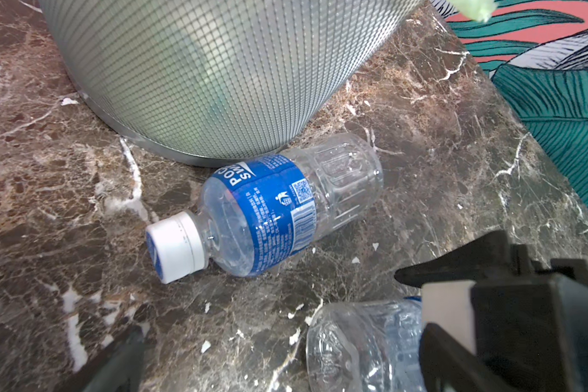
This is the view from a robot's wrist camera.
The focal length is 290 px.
Estimate the white cap's real width, not how big it looks in the image.
=> Approximately 2.5cm.
how long the blue-labelled bottle in real life
=> Approximately 15.7cm.
how wide the blue-labelled bottle is?
=> Approximately 5.8cm.
Estimate the distance between the camera and the white cap.
=> Approximately 14.3cm.
